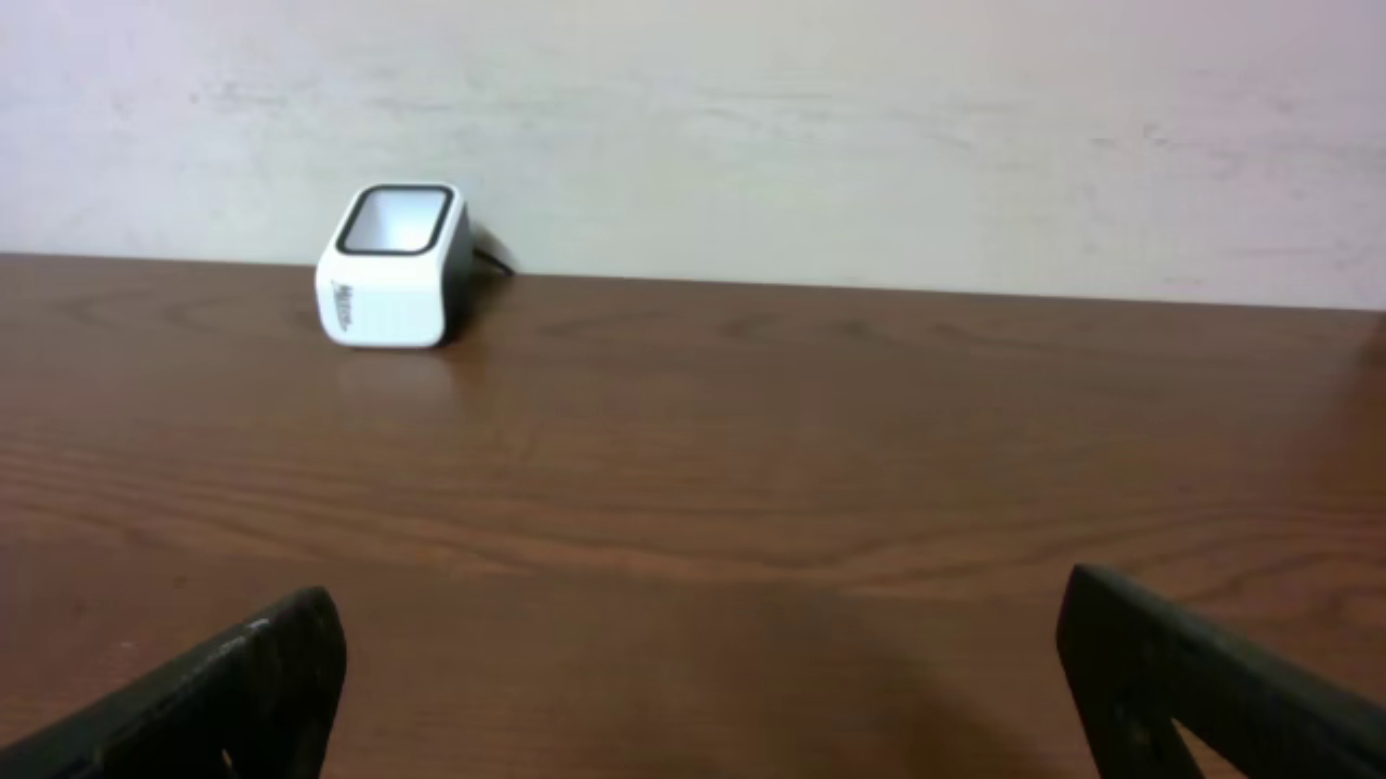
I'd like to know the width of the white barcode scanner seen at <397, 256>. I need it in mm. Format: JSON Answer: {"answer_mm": 101}
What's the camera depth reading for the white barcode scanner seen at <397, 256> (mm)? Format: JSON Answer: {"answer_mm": 477}
